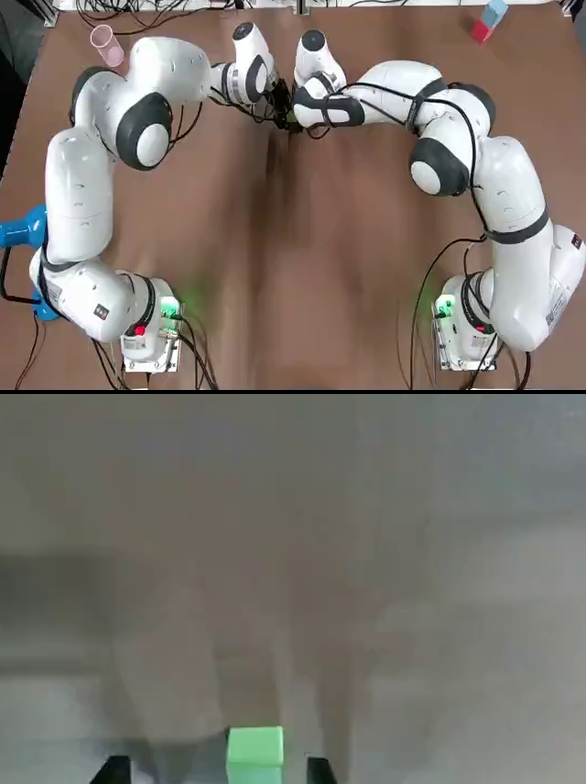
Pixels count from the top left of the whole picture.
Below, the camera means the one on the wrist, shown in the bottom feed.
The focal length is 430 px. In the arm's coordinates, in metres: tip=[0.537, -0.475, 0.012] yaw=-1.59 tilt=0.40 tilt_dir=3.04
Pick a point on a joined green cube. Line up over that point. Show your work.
Joined green cube: pixel (254, 767)
Spot straight below the gripper: (222, 751)
Gap right in the picture ≈ 0.013 m
Gap up in the picture ≈ 0.012 m (measured in the arm's xy plane; from this camera angle, the point appears below the landing spot)
Picture right, in the arm's axes = (cos(yaw), sin(yaw)) = (cos(-1.59), sin(-1.59)) = (-0.019, -1.000)
Picture up, in the arm's axes = (-sin(yaw), cos(yaw)) = (1.000, -0.019)
Move = gap right × picture right + gap up × picture up = 0.013 × (-0.019, -1.000) + 0.012 × (1.000, -0.019) = (0.012, -0.013) m
Goal = tip + move = (0.537, -0.475) + (0.012, -0.013) = (0.549, -0.488) m
Length of the move = √(0.012² + (-0.013)²) = 0.018 m
Lined up before the move (within 0.02 m)? 0.018 < 0.02, so yes
